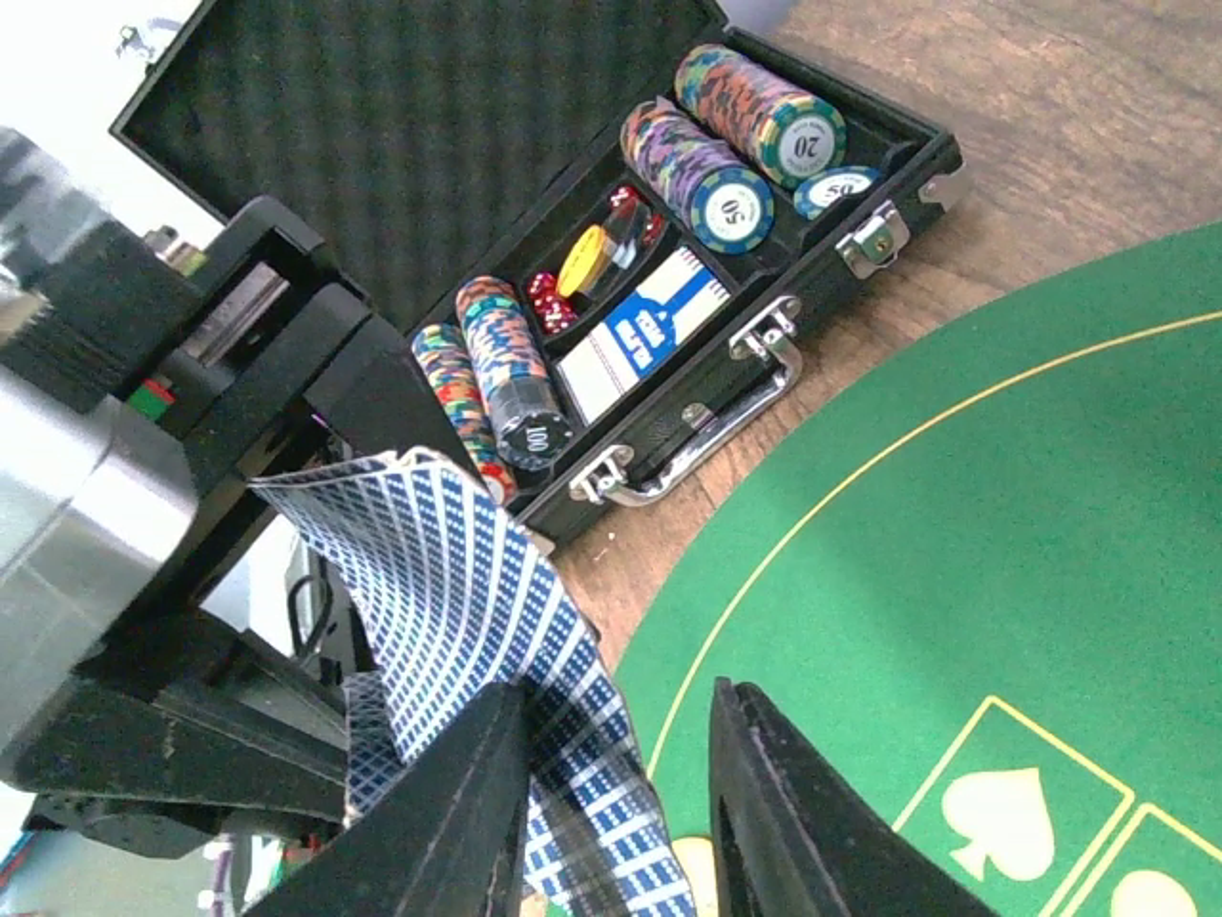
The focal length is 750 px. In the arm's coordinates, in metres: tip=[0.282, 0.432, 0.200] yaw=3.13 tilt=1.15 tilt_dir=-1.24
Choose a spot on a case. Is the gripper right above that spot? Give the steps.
Case: pixel (440, 134)
Where the gripper would land: (619, 727)
Offset right in the image: about -0.186 m
Offset up in the image: about 0.390 m
Image right, in the arm's axes = (cos(yaw), sin(yaw)) = (cos(3.13), sin(3.13)) = (-1.000, 0.012)
Image up, in the arm's axes = (-sin(yaw), cos(yaw)) = (-0.012, -1.000)
Move = offset right * image right + offset up * image up = -0.186 * (-1.000, 0.012) + 0.390 * (-0.012, -1.000) = (0.181, -0.392) m
New position = tip + move = (0.282, 0.432) + (0.181, -0.392) = (0.463, 0.040) m
Length of the move = sqrt(0.181^2 + (-0.392)^2) = 0.432 m
Lined up (within 0.02 m)? 0.432 >= 0.02, so no
